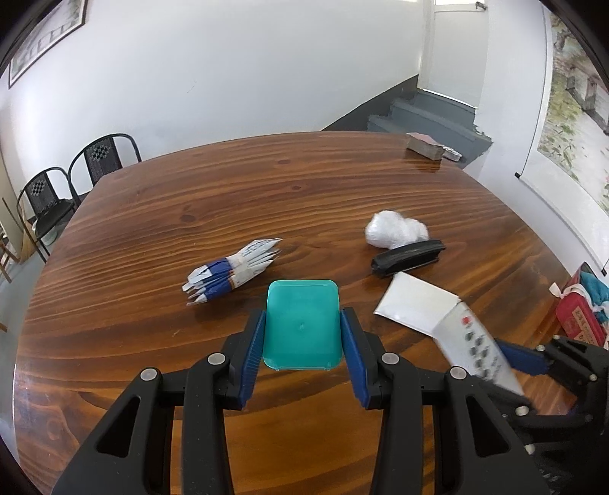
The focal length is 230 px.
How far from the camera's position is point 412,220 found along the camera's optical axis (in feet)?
0.825

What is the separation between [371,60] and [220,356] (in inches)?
81.79

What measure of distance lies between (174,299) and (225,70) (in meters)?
1.680

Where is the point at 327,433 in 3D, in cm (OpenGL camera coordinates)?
(1.9, -12.7, -13.1)

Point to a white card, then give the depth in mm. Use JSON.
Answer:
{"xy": [414, 304], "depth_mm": 190}

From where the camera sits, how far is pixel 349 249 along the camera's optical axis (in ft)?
0.868

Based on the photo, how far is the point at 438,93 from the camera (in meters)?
1.334

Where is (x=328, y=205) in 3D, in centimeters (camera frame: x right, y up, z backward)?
(4.0, 7.1, -33.0)

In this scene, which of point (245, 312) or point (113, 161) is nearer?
point (245, 312)

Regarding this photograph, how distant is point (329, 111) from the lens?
1594 mm

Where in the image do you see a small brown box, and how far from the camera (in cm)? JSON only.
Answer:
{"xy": [424, 144], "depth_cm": 51.5}

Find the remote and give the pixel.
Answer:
(475, 350)

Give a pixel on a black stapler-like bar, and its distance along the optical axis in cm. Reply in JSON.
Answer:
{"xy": [409, 257], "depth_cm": 22.3}

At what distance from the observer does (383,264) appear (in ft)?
0.719

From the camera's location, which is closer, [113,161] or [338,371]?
[338,371]

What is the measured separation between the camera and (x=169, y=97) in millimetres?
1184

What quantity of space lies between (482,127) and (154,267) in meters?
1.804

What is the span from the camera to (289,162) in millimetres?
442

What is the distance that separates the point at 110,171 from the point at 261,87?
4.098 feet

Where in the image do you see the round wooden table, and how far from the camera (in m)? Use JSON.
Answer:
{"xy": [228, 182], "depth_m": 0.377}

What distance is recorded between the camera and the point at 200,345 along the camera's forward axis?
17.8 centimetres

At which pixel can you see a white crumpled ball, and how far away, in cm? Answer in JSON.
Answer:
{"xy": [396, 228], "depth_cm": 24.0}

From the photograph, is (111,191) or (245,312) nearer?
(245,312)
